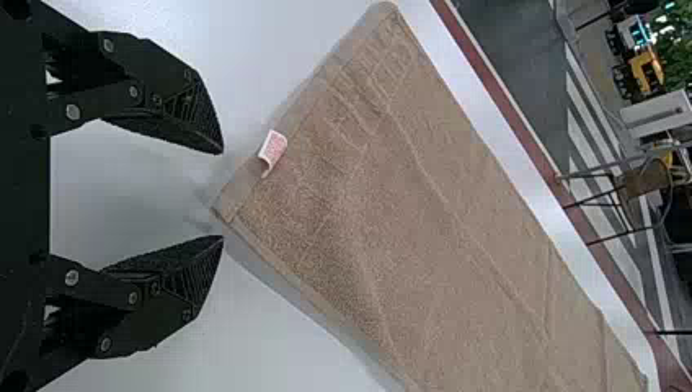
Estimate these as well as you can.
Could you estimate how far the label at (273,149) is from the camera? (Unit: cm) Somewhere near 24.6 centimeters.
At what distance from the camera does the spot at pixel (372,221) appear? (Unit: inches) About 11.9 inches.
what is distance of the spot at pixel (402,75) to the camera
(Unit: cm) That's 39.0 centimeters.
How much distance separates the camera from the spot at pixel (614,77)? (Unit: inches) Roughly 303.0 inches.
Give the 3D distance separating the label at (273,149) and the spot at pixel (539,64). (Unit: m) About 4.767 meters apart.
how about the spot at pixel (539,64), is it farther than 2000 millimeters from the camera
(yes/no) Yes
